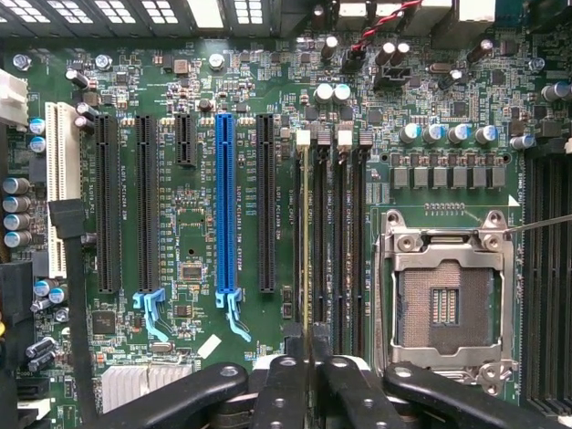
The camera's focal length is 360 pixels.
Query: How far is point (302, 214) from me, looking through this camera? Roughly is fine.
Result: 19 centimetres.
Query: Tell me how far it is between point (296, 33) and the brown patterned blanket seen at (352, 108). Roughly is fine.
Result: No brown patterned blanket in view.
